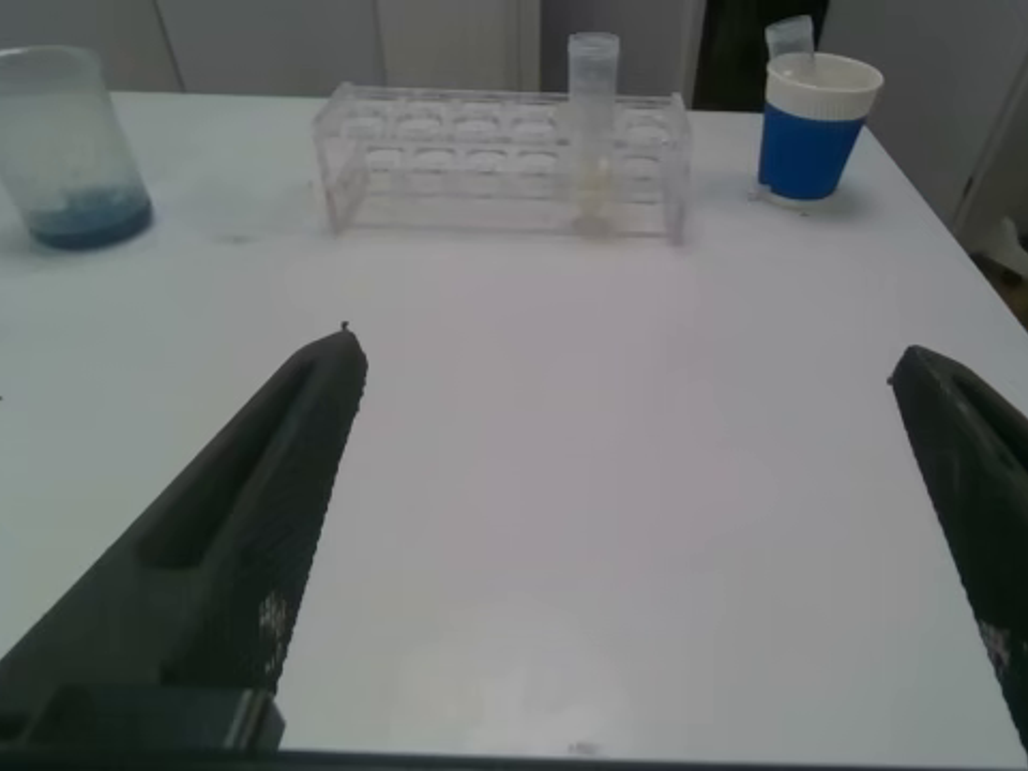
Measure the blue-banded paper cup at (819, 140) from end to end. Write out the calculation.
Real span ≈ 10.4 cm
Edges: (814, 198), (827, 53)
Span in pixels = √((827 - 814)² + (198 - 53)²) = 146 px
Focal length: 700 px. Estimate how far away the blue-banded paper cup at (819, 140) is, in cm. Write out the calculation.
Distance from the camera = focal length · real span / span in pixels = 700 · 10.4 / 146 = 49.9 cm
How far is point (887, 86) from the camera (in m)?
1.46
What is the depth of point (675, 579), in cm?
28.1
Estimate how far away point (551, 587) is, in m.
0.28
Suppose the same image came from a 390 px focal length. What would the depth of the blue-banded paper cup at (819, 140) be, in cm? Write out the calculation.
Distance from the camera = focal length · real span / span in pixels = 390 · 10.4 / 146 = 27.8 cm
